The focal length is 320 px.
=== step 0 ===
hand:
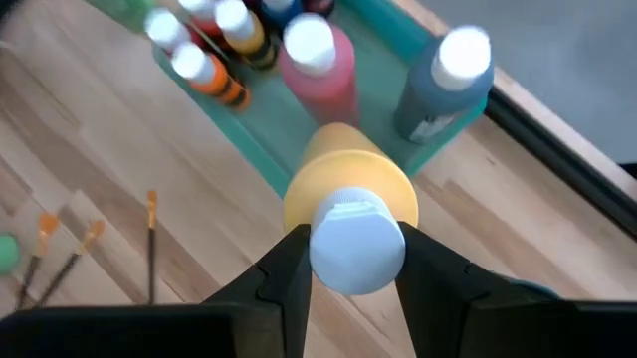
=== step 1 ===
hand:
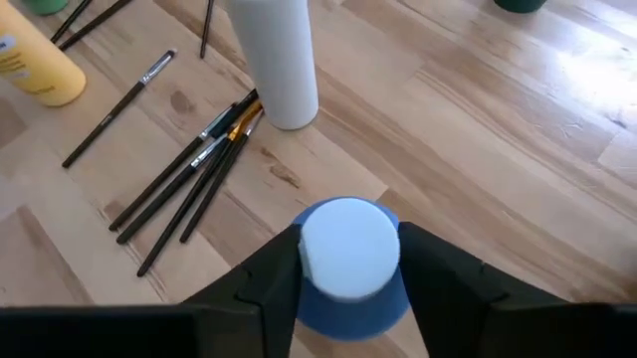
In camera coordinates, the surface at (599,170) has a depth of 26.2 cm.
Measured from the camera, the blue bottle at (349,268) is 8.5 cm away.
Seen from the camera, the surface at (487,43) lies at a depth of 32.0 cm.
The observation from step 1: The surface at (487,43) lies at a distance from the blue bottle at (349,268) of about 32.4 cm.
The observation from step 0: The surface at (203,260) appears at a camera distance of 35.0 cm.
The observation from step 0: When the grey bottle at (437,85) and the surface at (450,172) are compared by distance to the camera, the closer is the grey bottle at (437,85).
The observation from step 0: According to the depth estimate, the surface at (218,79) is 27.3 cm from the camera.
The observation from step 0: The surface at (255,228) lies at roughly 34.4 cm from the camera.
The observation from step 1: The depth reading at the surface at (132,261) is 25.4 cm.
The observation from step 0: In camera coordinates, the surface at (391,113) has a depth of 32.8 cm.
